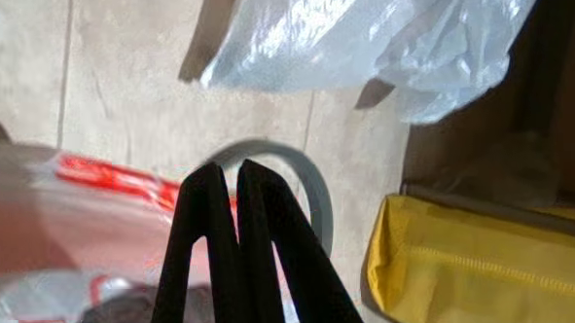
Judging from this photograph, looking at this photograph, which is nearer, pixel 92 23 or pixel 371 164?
pixel 92 23

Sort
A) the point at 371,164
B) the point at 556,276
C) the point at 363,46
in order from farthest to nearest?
the point at 371,164
the point at 556,276
the point at 363,46

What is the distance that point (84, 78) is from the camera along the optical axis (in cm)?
47.0

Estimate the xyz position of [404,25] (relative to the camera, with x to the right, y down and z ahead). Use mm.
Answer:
(107, -128, 642)

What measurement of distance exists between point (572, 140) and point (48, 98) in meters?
0.85

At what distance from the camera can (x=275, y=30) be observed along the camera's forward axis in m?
0.54

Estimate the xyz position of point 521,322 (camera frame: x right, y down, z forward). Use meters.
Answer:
(0.252, 0.179, 0.733)

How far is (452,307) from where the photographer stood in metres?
0.78

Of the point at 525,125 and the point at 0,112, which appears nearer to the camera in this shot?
the point at 0,112

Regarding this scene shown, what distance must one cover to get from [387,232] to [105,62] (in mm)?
471

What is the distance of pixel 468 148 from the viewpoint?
3.224ft

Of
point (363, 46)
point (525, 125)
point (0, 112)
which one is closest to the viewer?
point (0, 112)

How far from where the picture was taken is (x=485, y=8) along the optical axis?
2.095ft

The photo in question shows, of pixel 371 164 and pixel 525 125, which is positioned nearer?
pixel 371 164

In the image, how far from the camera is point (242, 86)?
557 millimetres

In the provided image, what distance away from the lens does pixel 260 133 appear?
25.11 inches

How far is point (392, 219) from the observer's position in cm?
83.1

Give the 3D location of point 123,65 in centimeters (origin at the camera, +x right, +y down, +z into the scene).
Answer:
(-13.1, -7.6, 49.6)

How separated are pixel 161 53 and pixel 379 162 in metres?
0.38

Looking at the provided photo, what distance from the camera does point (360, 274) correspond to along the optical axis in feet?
2.74

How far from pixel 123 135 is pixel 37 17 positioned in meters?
0.12

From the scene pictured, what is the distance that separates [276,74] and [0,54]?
0.24 m

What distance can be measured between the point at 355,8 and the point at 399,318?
0.43m
